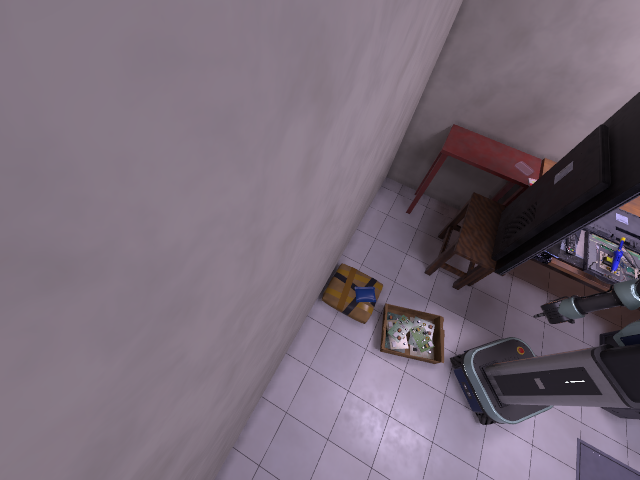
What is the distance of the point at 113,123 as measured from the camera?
0.521 feet

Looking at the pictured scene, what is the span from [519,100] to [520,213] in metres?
0.74

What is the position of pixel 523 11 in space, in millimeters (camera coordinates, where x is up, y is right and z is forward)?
(1200, 1069, 1452)

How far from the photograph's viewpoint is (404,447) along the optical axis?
1.67 metres

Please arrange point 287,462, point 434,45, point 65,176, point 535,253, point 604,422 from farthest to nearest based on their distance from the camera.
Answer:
1. point 604,422
2. point 287,462
3. point 535,253
4. point 434,45
5. point 65,176

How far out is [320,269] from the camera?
1405mm

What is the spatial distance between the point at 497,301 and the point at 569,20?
1799 mm

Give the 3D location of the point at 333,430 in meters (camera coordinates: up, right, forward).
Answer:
(-1.159, 0.082, 1.682)

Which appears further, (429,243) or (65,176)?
(429,243)

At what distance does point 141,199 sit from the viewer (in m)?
0.20

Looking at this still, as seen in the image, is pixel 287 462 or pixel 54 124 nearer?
pixel 54 124

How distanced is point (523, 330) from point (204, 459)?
7.433 ft

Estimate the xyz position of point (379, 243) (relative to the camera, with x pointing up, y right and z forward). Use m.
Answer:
(-0.030, 0.510, 2.369)

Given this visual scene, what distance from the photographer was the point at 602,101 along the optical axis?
5.146ft

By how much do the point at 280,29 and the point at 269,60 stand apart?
27 mm

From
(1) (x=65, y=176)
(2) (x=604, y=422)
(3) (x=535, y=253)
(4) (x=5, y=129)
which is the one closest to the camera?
(4) (x=5, y=129)

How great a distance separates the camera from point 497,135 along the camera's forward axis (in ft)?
6.47

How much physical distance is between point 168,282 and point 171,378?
0.659 feet

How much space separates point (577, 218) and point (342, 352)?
4.848 feet

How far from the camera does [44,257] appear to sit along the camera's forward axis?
0.16 metres

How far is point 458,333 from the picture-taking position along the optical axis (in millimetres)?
2048

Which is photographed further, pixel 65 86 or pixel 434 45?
pixel 434 45

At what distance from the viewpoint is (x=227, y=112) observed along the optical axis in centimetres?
24.0
